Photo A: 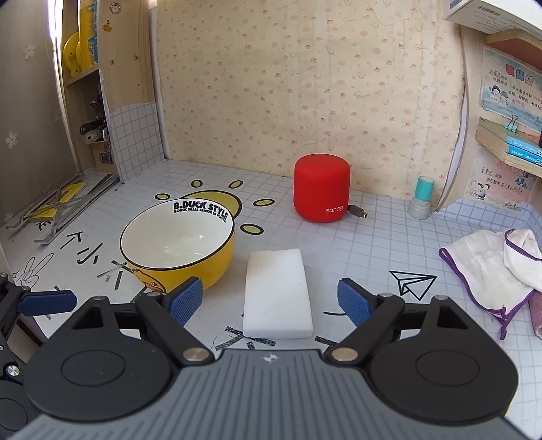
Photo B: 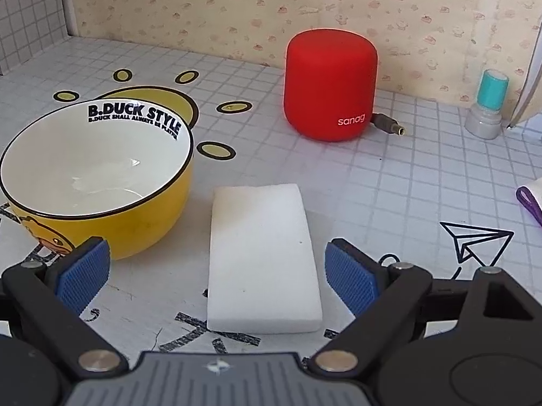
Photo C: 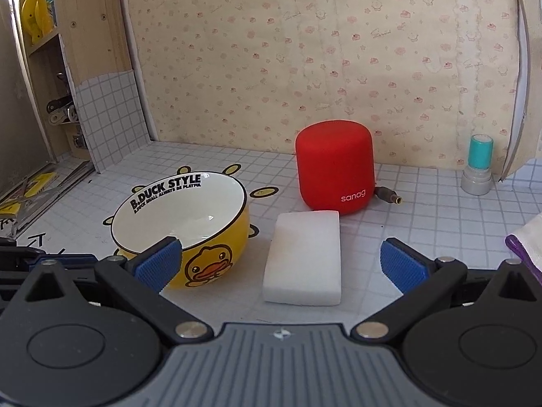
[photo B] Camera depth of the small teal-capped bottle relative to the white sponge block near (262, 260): farther.
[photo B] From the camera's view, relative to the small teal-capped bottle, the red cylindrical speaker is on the left.
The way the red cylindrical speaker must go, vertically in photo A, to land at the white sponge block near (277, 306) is down.
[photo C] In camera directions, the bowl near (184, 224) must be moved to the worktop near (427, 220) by 235 millimetres right, 1 millimetre up and 5 millimetres forward.
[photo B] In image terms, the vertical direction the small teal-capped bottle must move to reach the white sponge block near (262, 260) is down.
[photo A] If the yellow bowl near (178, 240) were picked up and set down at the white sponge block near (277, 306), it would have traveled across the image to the right.
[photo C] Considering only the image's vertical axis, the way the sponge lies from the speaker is down.
